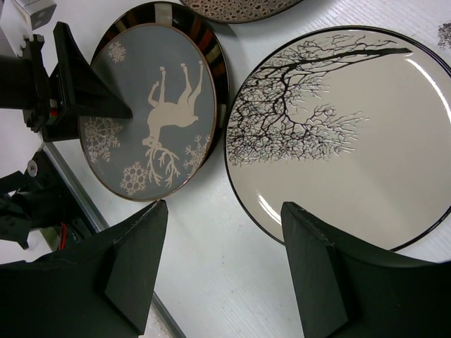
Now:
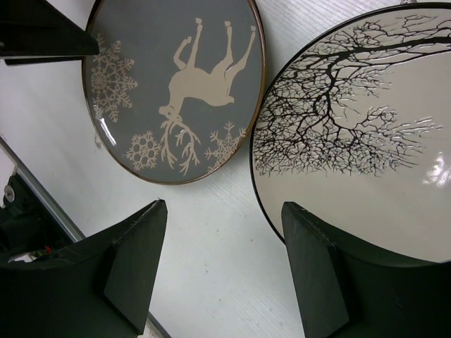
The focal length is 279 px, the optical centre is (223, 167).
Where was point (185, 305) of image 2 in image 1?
[196, 294]
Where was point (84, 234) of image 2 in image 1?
[103, 216]
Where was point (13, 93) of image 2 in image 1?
hidden
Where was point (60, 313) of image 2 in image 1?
on the gripper
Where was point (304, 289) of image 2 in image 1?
on the gripper
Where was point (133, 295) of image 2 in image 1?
on the gripper
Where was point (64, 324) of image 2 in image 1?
on the gripper
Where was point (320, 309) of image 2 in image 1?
on the gripper
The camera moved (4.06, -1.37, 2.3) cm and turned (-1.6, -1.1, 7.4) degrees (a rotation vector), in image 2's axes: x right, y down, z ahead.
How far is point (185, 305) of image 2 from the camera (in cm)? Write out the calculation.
Same point in image 1: (196, 294)
Lens distortion: small
Corrected for the turn = (196, 294) rotated by (1.6, 1.1, -7.4) degrees = (218, 287)
Shift in x = 218 - 185 = 33 px
Pixels from centre = 218 - 223 = -5 px
Depth = (focal length * move right - pixels from centre * move ahead) / shift = (279 * 4.06 - (-5) * 2.3) / 33 = (1132.74 - (-11.5)) / 33 = 1144.24 / 33 = 34.7 cm
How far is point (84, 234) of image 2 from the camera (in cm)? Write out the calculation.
Same point in image 1: (103, 216)
Lens distortion: small
Corrected for the turn = (103, 216) rotated by (1.6, 1.1, -7.4) degrees = (117, 222)
Shift in x = 117 - 84 = 33 px
Pixels from centre = 117 - 223 = -106 px
Depth = (focal length * move right - pixels from centre * move ahead) / shift = (279 * 4.06 - (-106) * 2.3) / 33 = (1132.74 - (-243.8)) / 33 = 1376.54 / 33 = 41.7 cm
